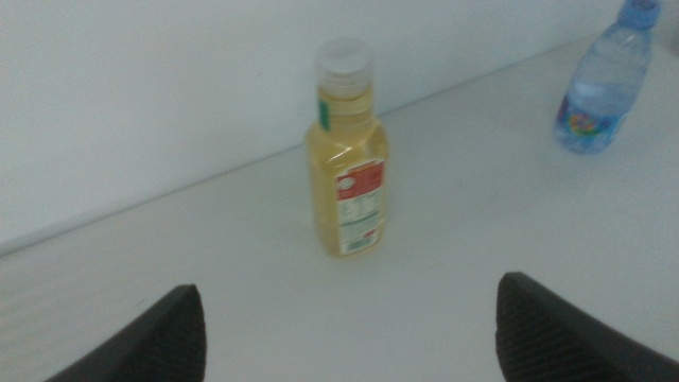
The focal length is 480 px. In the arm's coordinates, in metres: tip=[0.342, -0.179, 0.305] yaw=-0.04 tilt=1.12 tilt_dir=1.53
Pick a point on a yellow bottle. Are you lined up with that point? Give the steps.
Yellow bottle: pixel (347, 165)
Going straight down, the gripper lands: below the image
Gap right in the image ≈ 0.002 m
Gap up in the image ≈ 0.205 m
Image right, in the arm's axes = (cos(yaw), sin(yaw)) = (cos(-0.04), sin(-0.04)) = (0.999, -0.040)
Image up, in the arm's axes = (-sin(yaw), cos(yaw)) = (0.040, 0.999)
Move = gap right × image right + gap up × image up = 0.002 × (0.999, -0.040) + 0.205 × (0.040, 0.999) = (0.010, 0.205) m
New position = tip + move = (0.342, -0.179) + (0.010, 0.205) = (0.352, 0.026) m
Length of the move = √(0.010² + 0.205²) = 0.205 m
Lined up (within 0.02 m)? 0.205 ≥ 0.02, so no
